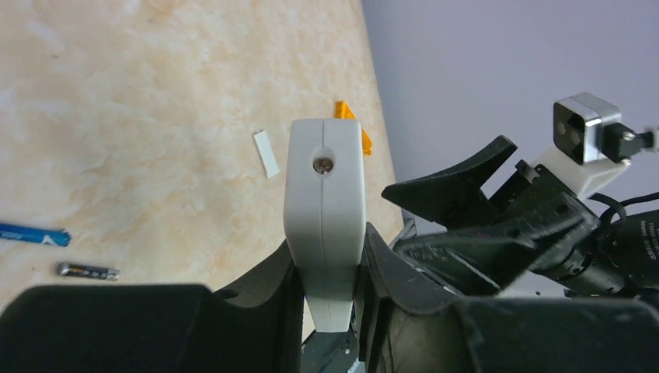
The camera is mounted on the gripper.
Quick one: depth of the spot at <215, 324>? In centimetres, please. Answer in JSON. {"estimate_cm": 3.8}
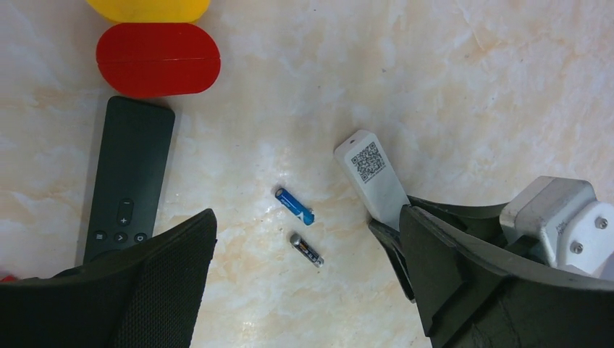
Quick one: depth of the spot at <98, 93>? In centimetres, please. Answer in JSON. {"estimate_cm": 19.1}
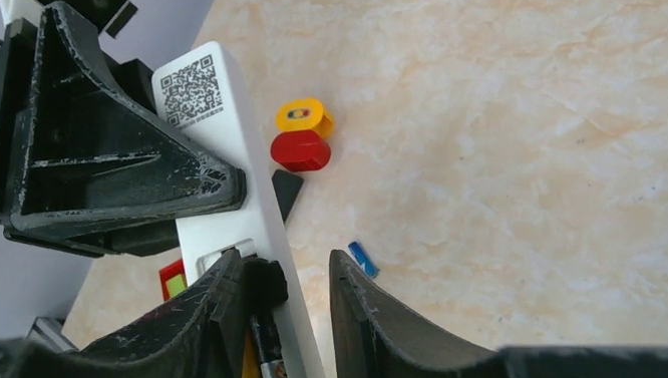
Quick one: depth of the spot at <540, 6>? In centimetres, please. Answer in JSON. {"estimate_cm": 45.8}
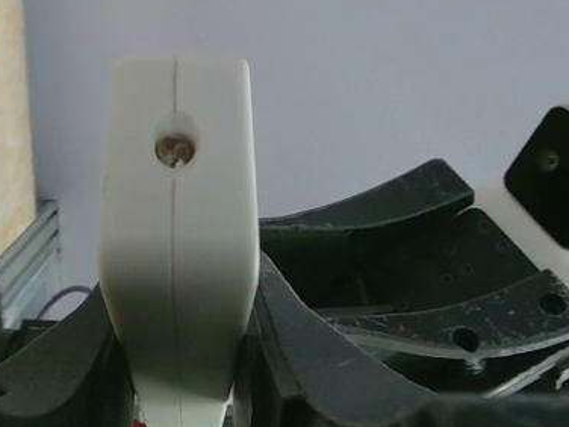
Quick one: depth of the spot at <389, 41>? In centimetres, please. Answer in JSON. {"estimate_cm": 79.9}
